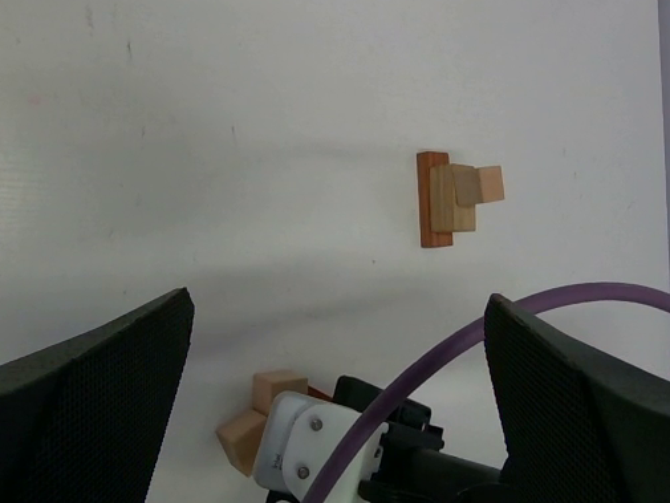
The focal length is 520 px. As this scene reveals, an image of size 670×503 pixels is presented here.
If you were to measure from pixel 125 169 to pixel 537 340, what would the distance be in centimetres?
30.5

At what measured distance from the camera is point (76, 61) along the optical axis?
324 millimetres

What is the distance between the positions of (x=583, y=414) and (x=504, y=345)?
44 millimetres

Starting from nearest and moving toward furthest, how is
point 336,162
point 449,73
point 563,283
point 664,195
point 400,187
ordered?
1. point 336,162
2. point 400,187
3. point 449,73
4. point 563,283
5. point 664,195

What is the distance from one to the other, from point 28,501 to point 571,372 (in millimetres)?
88

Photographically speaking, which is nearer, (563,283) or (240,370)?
(240,370)

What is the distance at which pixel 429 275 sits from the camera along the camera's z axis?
1.628ft

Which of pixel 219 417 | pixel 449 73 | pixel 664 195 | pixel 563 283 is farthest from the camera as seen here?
pixel 664 195

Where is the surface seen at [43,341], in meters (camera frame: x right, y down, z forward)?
(-0.174, 0.054, 0.315)

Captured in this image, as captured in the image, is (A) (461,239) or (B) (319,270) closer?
(B) (319,270)

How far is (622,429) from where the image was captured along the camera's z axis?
0.070 m

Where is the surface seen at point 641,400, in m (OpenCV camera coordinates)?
(0.044, 0.021, 0.073)

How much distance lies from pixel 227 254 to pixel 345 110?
16.1 centimetres

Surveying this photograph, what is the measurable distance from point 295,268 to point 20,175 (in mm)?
194

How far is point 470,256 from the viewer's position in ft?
1.735

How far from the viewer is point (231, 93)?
38.2cm

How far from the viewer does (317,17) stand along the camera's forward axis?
0.424m

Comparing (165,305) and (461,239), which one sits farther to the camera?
(461,239)

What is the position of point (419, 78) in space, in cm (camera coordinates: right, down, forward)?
(8.2, -16.5, 49.0)

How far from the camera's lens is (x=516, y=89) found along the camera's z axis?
0.575m

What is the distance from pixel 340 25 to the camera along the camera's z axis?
43.7cm

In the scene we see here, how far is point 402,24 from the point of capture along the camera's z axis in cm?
47.8

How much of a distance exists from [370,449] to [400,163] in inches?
11.30
